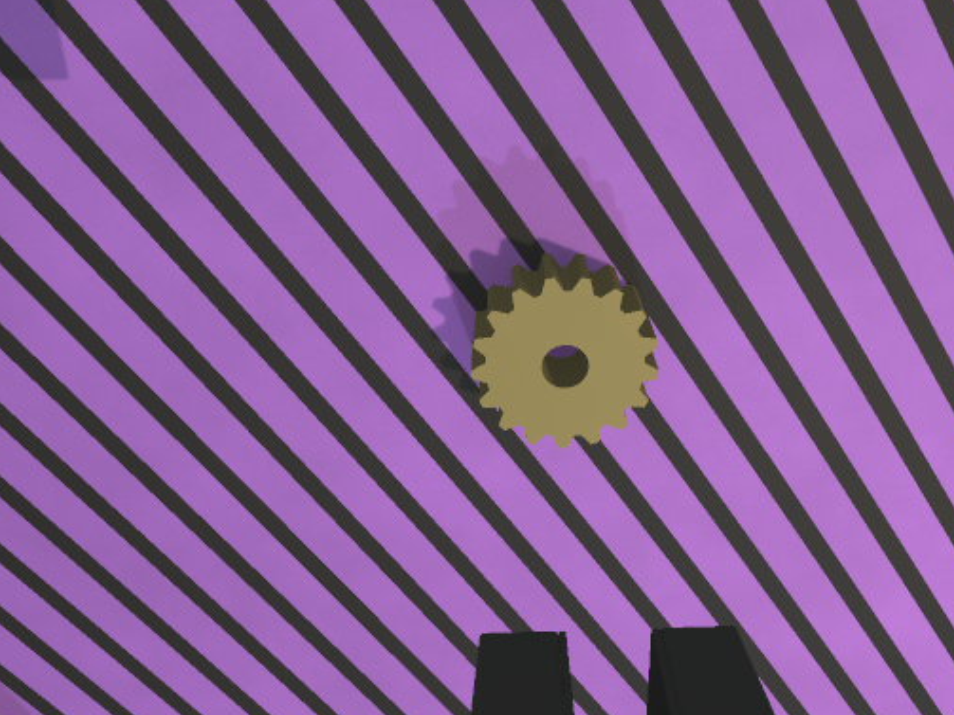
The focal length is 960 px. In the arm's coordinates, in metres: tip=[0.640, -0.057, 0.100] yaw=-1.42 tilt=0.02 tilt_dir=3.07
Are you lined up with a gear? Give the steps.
Gear: at (575, 378)
Spot straight below the gripper: (542, 236)
Gap right in the picture ~ 0.008 m
Gap up in the picture ~ -0.036 m
Picture right, in the arm's axes = (cos(yaw), sin(yaw)) = (cos(-1.42), sin(-1.42)) = (0.150, -0.989)
Picture up, in the arm's axes = (-sin(yaw), cos(yaw)) = (0.989, 0.150)
Move = gap right * picture right + gap up * picture up = 0.008 * (0.150, -0.989) + (-0.036) * (0.989, 0.150) = (-0.034, -0.013) m
New position = tip + move = (0.640, -0.057) + (-0.034, -0.013) = (0.606, -0.070) m
Length of the move = sqrt((-0.034)**2 + (-0.013)**2) = 0.036 m
Lined up (within 0.02 m)? 0.036 >= 0.02, so no
